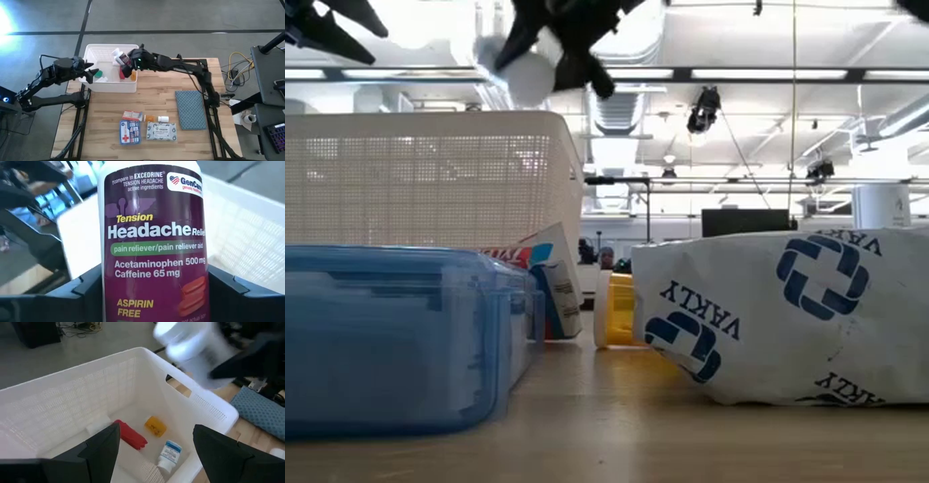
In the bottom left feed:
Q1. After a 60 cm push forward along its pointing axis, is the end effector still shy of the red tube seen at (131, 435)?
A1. No.

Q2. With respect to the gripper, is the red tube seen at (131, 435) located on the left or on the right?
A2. Easy: left.

